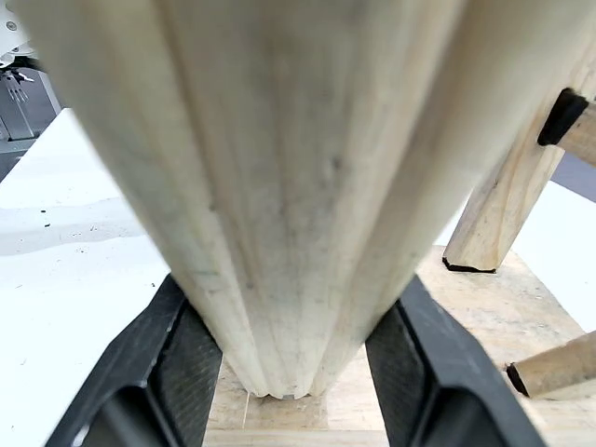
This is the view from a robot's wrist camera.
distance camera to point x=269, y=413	4.5 inches
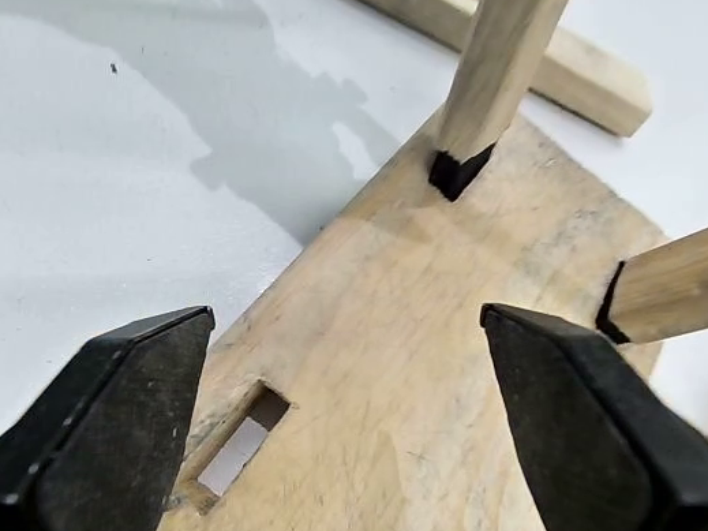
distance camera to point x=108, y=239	6.1 inches
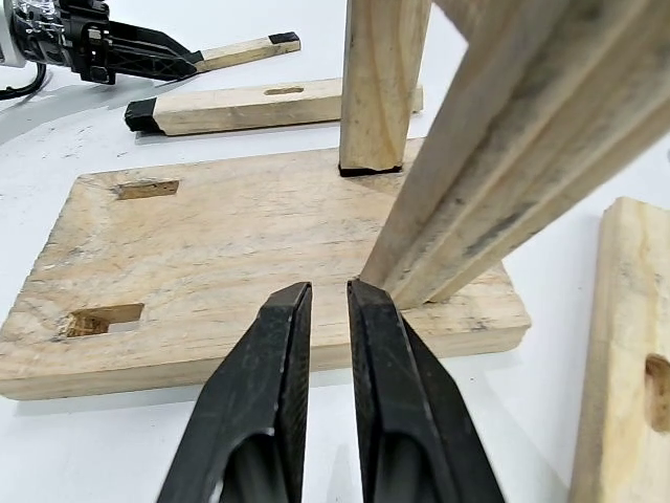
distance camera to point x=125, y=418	5.6 inches
